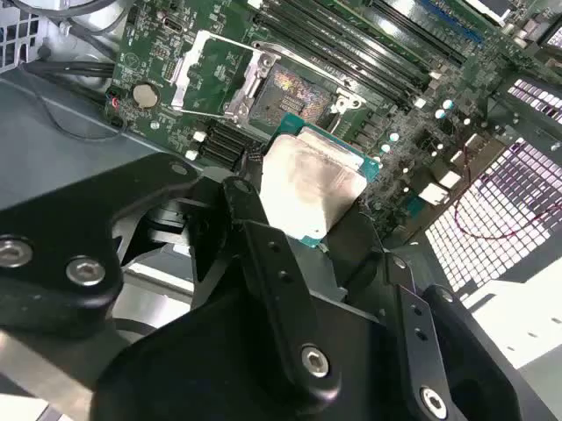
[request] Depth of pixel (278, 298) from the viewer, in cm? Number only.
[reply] 7.2
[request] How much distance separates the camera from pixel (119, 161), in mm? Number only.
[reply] 282
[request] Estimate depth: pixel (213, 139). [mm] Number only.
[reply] 314
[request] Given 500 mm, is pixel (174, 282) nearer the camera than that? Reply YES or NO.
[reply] YES
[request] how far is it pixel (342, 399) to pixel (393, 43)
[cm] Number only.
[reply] 26.9
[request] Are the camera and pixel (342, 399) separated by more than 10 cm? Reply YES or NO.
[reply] NO
